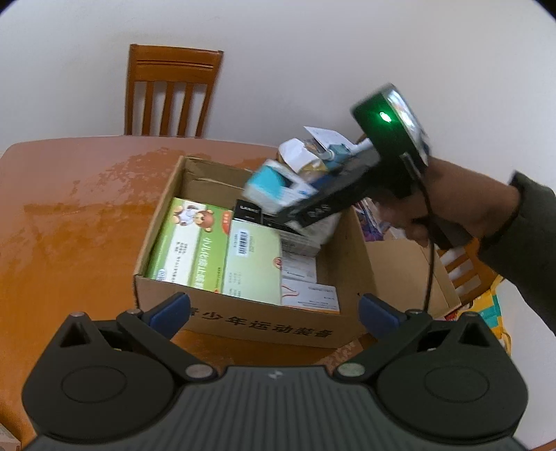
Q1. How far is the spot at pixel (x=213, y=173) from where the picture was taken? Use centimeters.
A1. 37.8 cm

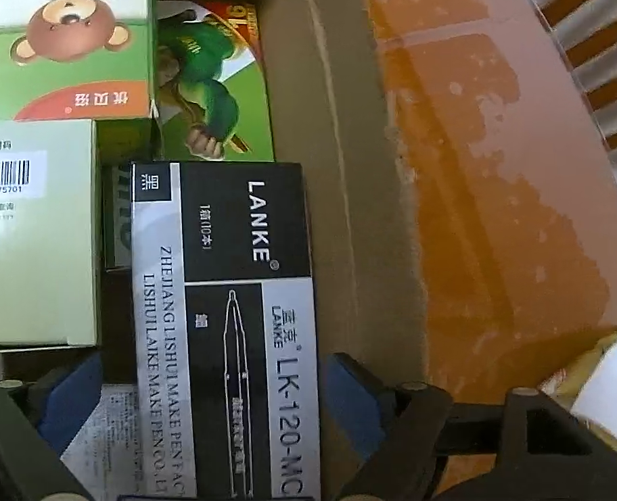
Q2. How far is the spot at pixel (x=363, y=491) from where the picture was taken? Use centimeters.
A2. 6.4 cm

